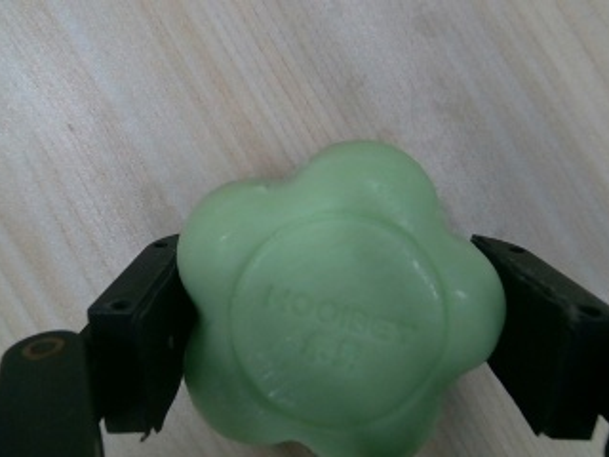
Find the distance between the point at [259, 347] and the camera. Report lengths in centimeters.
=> 6.4 centimeters
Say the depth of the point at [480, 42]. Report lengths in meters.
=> 0.108 meters
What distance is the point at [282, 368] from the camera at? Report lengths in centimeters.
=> 6.4 centimeters
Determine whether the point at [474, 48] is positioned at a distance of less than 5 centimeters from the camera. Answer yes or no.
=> no
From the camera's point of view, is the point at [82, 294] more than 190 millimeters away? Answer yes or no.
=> no
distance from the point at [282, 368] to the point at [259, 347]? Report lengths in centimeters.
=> 0.5 centimeters
